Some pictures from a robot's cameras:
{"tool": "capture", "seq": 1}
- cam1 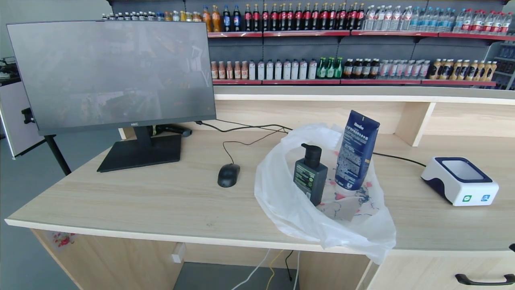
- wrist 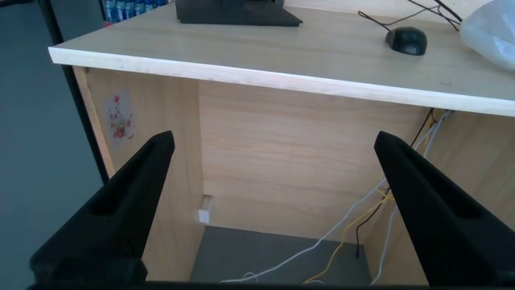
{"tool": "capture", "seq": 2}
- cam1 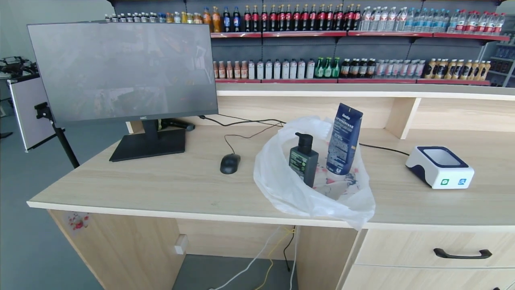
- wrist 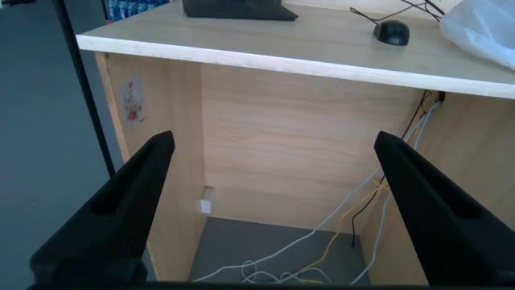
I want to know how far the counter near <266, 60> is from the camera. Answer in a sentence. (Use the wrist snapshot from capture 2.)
It's roughly 27.4cm from the lens.
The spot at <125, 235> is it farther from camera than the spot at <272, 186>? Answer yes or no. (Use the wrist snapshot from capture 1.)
No.
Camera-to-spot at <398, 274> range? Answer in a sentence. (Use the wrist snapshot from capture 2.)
The camera is 94.3cm from the spot at <398, 274>.
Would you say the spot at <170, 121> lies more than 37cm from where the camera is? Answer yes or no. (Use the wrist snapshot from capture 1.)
Yes.
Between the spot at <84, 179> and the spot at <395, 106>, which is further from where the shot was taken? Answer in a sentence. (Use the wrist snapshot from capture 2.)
The spot at <84, 179> is more distant.
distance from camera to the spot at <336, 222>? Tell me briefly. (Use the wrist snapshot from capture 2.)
Around 123.6cm.
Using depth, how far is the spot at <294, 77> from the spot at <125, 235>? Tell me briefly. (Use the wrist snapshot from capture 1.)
Around 18.6cm.
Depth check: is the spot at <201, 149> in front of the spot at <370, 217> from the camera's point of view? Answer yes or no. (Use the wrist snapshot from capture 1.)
Yes.
